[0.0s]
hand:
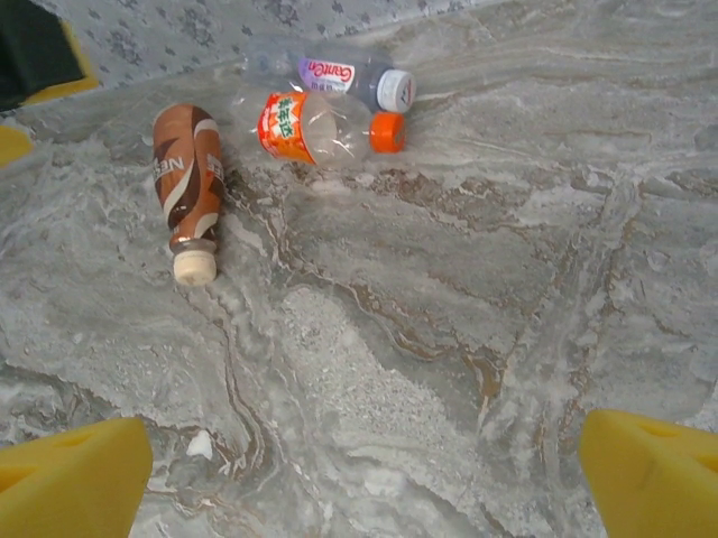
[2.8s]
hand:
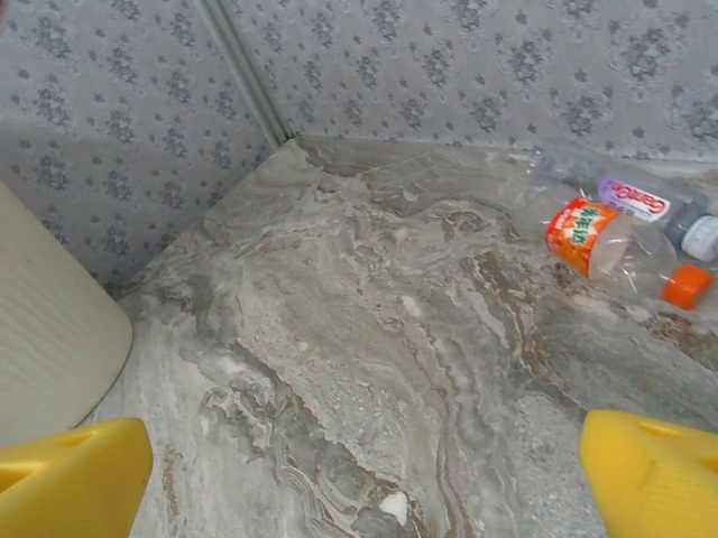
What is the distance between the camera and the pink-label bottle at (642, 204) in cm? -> About 34.6 centimetres
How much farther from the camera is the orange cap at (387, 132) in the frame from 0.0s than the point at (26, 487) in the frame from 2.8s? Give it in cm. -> 25.8 centimetres
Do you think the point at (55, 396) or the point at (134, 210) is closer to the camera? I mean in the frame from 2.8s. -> The point at (55, 396)
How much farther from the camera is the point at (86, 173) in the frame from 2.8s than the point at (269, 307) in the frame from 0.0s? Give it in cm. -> 29.7 centimetres
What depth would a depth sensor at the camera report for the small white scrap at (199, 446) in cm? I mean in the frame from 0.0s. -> About 30.0 centimetres
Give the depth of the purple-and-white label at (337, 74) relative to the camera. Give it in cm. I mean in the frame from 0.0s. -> About 35.3 centimetres
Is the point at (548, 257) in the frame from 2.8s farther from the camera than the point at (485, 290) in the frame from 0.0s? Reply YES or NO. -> YES
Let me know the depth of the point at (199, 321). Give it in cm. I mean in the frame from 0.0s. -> About 35.2 centimetres
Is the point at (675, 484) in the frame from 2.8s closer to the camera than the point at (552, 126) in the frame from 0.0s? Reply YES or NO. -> YES
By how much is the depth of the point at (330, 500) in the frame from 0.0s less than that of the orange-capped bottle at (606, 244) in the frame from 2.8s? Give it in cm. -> 7.6 centimetres
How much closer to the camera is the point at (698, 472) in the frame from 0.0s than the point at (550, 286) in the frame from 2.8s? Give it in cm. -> 31.9 centimetres
